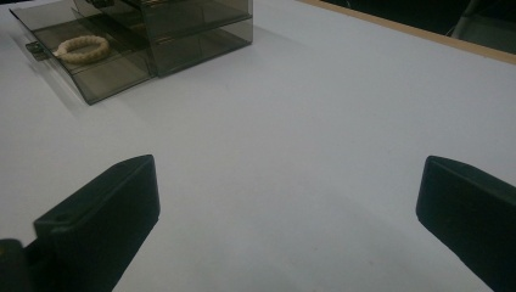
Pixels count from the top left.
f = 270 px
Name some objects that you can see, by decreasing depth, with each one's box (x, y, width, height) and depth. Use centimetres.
1. beige ring: [54, 35, 56, 29]; 30.0 cm
2. transparent gray drawer box: [11, 0, 242, 105]; 24.8 cm

